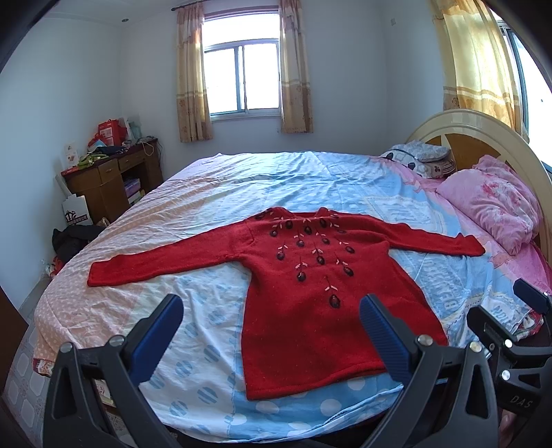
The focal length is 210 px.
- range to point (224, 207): 69.8 cm.
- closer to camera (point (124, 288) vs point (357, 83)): Point (124, 288).
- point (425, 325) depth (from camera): 26.6 cm.
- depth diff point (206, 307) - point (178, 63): -126.6 cm.
